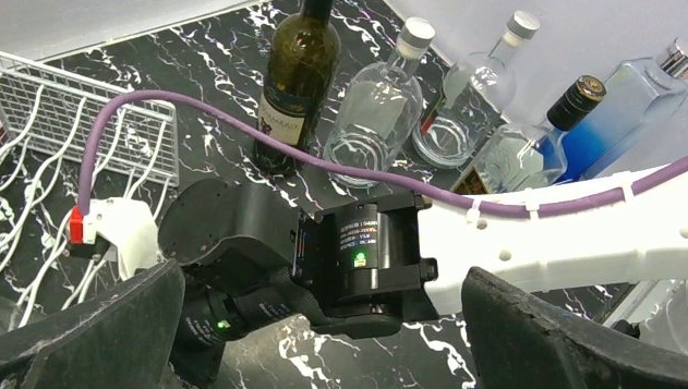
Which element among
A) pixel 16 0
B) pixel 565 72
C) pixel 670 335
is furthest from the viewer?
pixel 565 72

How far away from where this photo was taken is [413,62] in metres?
0.503

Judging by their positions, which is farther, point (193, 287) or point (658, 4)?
point (658, 4)

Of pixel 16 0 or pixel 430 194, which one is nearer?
pixel 430 194

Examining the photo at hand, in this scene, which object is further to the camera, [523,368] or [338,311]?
[338,311]

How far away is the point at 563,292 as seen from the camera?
0.650 metres

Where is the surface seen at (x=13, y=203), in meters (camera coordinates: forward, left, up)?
(0.505, 0.367, -0.010)

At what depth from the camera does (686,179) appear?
24.2 centimetres

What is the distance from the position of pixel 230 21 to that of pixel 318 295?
1.976ft

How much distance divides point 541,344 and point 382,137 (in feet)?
1.599

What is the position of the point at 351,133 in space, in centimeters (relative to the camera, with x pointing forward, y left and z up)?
(58.1, -0.9, 7.4)

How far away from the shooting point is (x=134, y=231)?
0.312 metres

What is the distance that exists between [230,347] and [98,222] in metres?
0.234

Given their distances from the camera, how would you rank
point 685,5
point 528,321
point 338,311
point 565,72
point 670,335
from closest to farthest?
1. point 528,321
2. point 338,311
3. point 670,335
4. point 685,5
5. point 565,72

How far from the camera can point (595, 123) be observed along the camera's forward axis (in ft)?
1.667

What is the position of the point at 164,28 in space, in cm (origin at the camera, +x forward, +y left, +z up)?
(71.1, 27.3, 25.1)

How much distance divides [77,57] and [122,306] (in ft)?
2.162

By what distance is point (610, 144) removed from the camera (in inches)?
20.00

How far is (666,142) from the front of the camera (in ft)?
2.238

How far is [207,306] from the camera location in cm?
31.8

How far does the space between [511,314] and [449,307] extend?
7.11 inches

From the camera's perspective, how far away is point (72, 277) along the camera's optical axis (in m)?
0.480

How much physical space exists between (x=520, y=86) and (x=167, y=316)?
80.3cm
